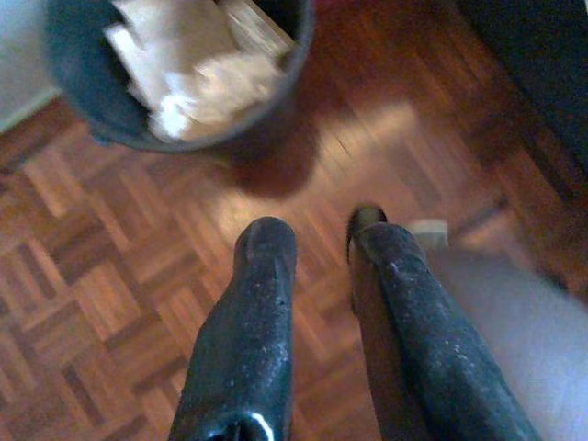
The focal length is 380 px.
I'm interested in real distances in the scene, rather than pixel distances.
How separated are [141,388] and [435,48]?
0.793 m

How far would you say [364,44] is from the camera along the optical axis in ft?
2.086

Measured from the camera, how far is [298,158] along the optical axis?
0.640 m

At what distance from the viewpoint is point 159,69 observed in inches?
19.35

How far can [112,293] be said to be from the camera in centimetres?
67.3

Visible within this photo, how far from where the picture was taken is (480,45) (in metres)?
0.617

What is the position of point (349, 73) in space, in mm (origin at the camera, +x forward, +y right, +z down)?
(636, 96, -257)

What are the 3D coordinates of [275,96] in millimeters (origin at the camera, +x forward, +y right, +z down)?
(377, -20, -129)

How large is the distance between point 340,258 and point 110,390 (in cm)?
48.2

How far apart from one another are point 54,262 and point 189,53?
0.468 metres

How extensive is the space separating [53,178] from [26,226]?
106 mm

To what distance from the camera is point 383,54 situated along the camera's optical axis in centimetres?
63.2

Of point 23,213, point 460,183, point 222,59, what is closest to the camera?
point 222,59

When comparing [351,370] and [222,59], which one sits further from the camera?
[351,370]

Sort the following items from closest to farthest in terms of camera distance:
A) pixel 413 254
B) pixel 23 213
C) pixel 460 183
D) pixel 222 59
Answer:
1. pixel 413 254
2. pixel 222 59
3. pixel 460 183
4. pixel 23 213

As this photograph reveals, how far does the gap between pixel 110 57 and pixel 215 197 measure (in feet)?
0.869

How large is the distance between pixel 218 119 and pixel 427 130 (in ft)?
1.154

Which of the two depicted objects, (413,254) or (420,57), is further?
(420,57)

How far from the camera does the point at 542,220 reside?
0.599 m

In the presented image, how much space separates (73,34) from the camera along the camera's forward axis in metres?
0.433

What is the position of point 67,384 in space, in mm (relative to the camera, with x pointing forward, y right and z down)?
(678, -419, 301)

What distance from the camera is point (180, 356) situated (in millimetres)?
658

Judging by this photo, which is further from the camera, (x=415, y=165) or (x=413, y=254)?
(x=415, y=165)
